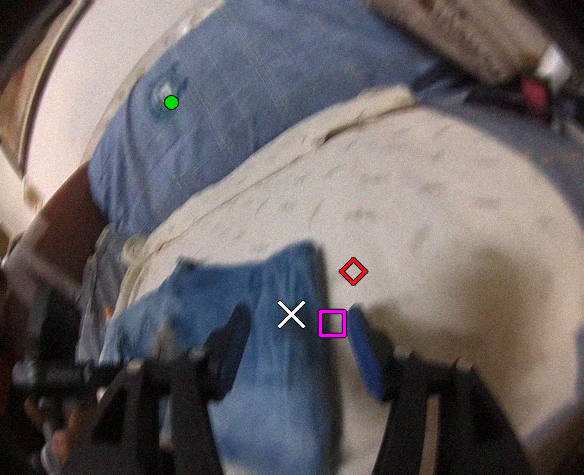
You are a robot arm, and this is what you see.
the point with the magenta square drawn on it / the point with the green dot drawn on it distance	58 cm
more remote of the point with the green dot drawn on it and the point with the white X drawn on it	the point with the green dot drawn on it
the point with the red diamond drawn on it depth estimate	15 cm
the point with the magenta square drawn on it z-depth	14 cm
